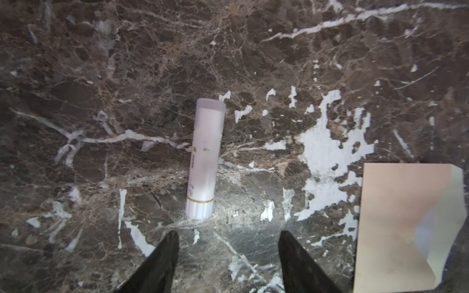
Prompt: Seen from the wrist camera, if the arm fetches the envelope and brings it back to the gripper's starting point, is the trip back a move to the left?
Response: Yes

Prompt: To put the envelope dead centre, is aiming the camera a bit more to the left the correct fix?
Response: No

